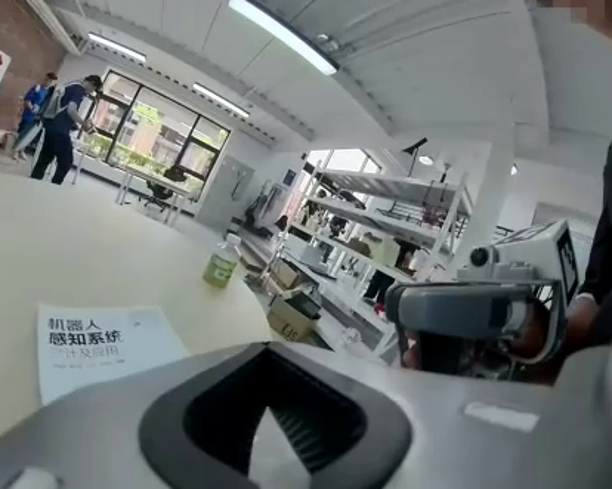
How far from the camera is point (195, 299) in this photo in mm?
442

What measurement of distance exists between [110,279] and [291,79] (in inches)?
136.61

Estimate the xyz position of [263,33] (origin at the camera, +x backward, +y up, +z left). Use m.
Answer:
(-1.962, 2.460, 0.363)

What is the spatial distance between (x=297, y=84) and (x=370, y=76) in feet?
3.85

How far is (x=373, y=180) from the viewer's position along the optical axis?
2538mm

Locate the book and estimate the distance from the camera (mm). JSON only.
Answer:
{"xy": [99, 343], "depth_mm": 188}

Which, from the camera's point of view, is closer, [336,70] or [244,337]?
[244,337]

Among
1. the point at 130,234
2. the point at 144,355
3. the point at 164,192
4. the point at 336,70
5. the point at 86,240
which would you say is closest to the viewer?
the point at 144,355

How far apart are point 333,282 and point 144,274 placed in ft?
7.48

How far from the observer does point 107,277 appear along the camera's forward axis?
30.9 centimetres

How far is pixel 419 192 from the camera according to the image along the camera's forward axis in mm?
2146

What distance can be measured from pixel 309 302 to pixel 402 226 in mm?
1095

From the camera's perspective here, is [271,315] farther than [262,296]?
No

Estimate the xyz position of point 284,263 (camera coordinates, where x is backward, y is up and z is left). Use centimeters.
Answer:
(-288.5, -25.0, 27.2)

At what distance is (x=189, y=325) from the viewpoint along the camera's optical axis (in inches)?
13.66

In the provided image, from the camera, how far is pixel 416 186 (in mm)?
2066

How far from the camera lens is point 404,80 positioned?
204.1 cm

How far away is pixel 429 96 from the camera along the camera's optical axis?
2.10m
